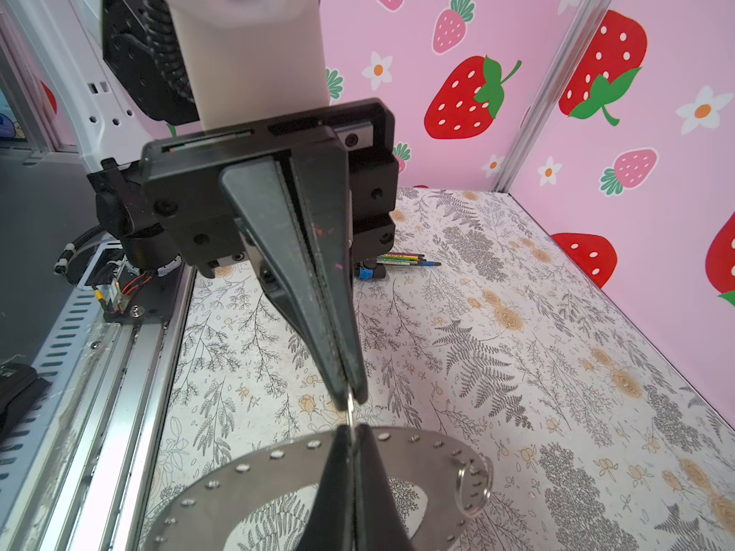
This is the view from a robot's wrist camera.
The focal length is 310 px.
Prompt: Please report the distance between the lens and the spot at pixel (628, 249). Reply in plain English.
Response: It's about 592 mm away.

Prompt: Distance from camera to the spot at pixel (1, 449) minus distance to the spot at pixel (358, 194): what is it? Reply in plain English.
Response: Roughly 110 mm farther from the camera.

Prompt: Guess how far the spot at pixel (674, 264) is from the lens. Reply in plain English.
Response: Depth: 529 mm.

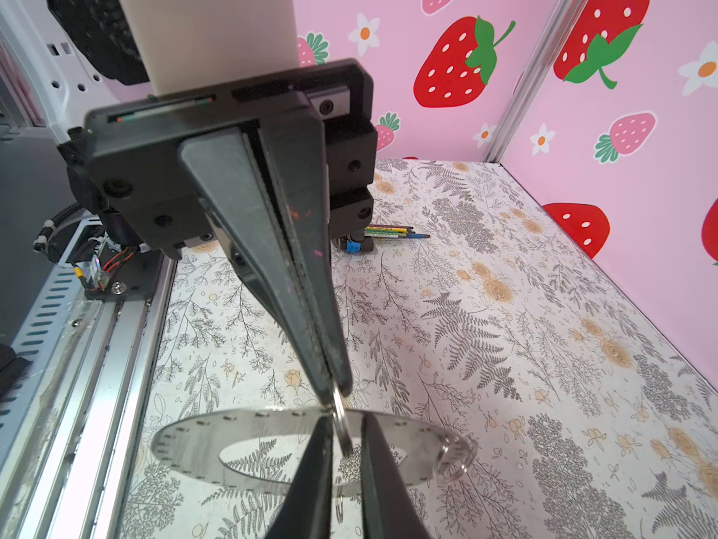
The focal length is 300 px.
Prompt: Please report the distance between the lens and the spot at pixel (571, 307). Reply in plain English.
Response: It's about 491 mm away.

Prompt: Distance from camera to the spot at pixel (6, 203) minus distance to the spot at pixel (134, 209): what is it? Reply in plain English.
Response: Roughly 303 mm farther from the camera.

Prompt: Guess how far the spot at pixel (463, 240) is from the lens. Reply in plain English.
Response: Depth: 548 mm.

